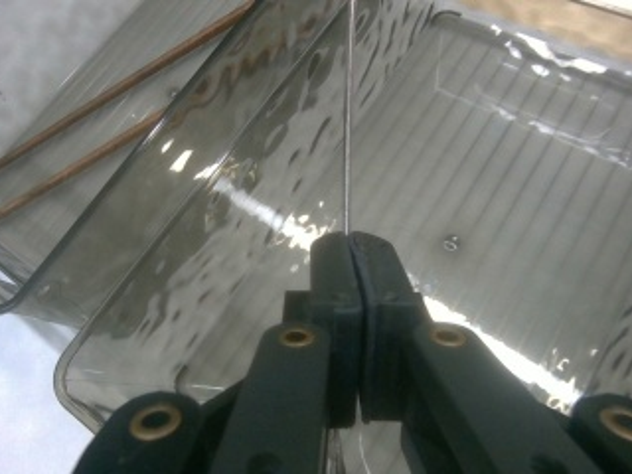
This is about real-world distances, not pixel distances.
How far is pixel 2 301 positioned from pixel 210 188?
0.084 metres

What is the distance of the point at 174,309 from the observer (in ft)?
0.552

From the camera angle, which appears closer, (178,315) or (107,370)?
(107,370)

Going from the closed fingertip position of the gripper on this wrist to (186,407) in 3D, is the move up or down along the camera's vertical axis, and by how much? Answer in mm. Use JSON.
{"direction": "down", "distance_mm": 16}

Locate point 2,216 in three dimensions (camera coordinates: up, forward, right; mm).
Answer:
(12, 242, -180)

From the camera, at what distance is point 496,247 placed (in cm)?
19.9

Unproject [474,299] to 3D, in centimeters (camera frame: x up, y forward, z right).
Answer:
(-2.8, 19.2, 7.1)

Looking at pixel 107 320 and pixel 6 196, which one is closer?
pixel 107 320

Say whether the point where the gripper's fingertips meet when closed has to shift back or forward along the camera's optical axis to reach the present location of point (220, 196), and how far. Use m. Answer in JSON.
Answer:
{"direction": "forward", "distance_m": 0.045}

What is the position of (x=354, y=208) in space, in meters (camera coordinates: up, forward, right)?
(0.014, 0.215, 0.019)

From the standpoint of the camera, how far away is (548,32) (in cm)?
23.0

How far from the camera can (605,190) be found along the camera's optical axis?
20.2 centimetres

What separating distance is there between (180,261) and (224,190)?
0.100ft

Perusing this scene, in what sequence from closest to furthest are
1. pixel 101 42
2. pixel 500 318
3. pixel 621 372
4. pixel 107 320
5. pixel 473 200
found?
pixel 107 320 → pixel 621 372 → pixel 500 318 → pixel 473 200 → pixel 101 42

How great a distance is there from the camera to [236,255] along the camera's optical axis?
19.2cm

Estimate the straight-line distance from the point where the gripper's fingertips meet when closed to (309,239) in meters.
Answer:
0.101

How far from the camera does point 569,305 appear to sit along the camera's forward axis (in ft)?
0.610

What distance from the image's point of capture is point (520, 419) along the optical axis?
0.052 metres

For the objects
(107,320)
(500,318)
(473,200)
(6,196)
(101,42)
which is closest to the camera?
(107,320)

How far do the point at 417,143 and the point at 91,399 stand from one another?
7.17 inches

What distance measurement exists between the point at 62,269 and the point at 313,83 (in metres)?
0.116

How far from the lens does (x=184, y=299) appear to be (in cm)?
17.1

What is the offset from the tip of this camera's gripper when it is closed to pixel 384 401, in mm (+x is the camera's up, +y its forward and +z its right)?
(-24, -33, 5)

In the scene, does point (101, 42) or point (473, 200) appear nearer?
point (473, 200)

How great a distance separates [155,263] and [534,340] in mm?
156

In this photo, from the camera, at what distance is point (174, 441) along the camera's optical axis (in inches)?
2.03

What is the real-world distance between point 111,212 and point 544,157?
0.197 m
